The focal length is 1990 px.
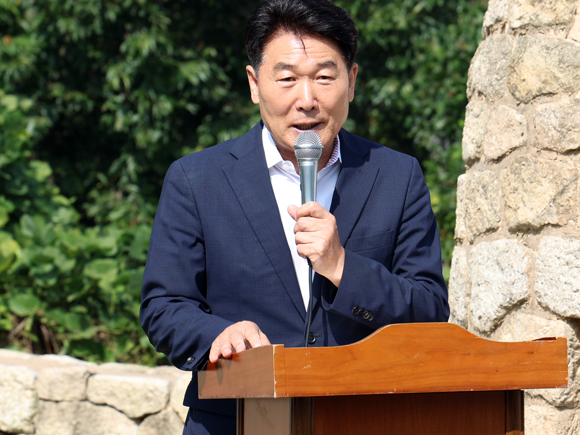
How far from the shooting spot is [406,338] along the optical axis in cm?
335

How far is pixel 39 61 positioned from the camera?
20.0 metres

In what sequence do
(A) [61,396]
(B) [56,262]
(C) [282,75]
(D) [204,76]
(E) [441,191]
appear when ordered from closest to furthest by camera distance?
1. (C) [282,75]
2. (A) [61,396]
3. (B) [56,262]
4. (E) [441,191]
5. (D) [204,76]

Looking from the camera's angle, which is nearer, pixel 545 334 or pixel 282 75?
pixel 282 75

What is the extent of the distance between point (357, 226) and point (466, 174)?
3588mm

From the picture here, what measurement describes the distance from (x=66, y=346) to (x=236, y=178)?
7.10m

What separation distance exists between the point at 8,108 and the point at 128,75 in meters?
2.74

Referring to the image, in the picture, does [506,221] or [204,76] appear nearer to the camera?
[506,221]

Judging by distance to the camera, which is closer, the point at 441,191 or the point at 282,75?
the point at 282,75

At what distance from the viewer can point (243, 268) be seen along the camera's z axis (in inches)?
166

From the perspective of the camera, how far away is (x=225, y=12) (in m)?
21.4

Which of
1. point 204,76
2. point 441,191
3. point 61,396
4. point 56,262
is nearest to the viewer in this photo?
point 61,396

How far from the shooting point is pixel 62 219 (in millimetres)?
13290

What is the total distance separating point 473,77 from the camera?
25.9 ft

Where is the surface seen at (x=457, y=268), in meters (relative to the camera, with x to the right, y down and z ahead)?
(0.65, 0.20, 7.73)

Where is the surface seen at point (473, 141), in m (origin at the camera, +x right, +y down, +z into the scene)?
(0.71, -0.30, 7.69)

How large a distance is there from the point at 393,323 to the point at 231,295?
2.20ft

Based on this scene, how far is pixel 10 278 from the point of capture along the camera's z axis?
1154 cm

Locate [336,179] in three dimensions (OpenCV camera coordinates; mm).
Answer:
(104, -86, 4479)

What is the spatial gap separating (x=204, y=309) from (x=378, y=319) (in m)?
0.50

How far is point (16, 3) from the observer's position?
19.4 metres

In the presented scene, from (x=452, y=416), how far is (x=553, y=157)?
3453 mm

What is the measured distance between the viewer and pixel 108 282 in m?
11.2
